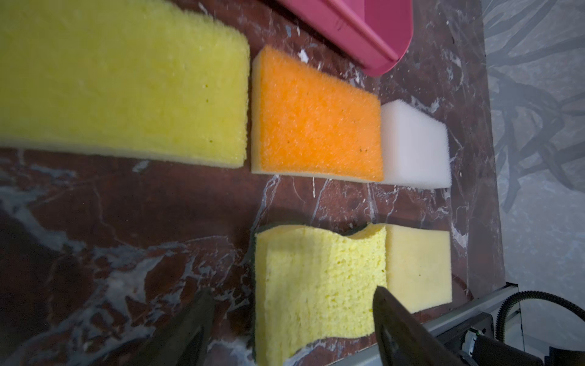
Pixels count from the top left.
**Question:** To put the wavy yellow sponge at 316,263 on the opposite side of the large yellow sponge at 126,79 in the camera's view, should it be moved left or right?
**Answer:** left

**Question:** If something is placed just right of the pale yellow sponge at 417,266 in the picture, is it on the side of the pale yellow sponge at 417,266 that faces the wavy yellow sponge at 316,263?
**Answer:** no

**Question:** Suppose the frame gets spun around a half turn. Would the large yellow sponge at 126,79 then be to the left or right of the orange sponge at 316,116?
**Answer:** right

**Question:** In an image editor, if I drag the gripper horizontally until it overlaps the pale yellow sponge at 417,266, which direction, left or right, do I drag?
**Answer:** right

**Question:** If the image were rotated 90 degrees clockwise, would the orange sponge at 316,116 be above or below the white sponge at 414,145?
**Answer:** above

